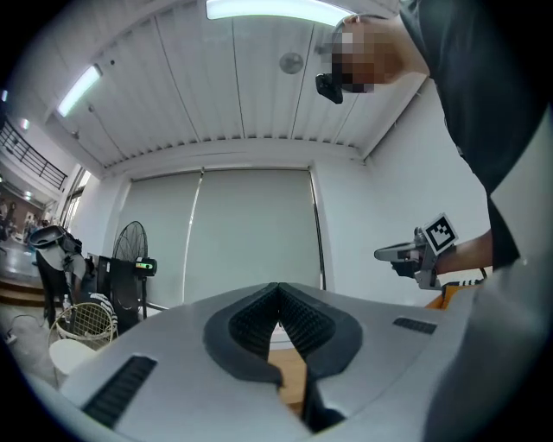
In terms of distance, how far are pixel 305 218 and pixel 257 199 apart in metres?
0.685

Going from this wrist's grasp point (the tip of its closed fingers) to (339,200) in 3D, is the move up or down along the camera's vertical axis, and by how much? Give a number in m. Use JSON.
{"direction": "up", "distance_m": 0.348}

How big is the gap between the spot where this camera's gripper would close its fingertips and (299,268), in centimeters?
150.8

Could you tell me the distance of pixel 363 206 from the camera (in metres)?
1.657

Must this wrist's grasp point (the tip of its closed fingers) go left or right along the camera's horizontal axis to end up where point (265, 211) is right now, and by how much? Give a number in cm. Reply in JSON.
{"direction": "left", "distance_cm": 16.9}

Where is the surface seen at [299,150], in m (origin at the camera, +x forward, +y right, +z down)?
(1.755, 0.312, -1.058)

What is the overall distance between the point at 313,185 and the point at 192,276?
2.022m

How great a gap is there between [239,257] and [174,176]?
1.682 meters

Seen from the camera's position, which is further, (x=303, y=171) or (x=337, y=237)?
(x=303, y=171)

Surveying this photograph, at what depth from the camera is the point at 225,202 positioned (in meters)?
1.661

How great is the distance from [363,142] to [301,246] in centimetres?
198.8

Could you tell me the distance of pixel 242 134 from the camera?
159.4cm

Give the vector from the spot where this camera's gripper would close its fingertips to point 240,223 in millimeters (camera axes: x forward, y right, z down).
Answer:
(1491, -477, -49)

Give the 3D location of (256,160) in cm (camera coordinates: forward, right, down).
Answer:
(174.0, -31.1, -89.4)

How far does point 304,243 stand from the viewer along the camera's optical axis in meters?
1.612

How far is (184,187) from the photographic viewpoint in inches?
65.35

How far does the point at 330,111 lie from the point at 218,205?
6.279ft

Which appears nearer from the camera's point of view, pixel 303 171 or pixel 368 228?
pixel 368 228

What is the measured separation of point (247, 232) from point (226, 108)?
1.546 metres

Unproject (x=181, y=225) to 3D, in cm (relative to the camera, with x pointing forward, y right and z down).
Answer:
(149.3, -127.9, 3.9)

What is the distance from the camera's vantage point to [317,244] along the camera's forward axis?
5.337 feet

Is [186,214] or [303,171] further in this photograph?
[303,171]

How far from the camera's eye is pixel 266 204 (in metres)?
1.717

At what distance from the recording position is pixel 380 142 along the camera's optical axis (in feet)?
5.152

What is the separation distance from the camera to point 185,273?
4.358 feet
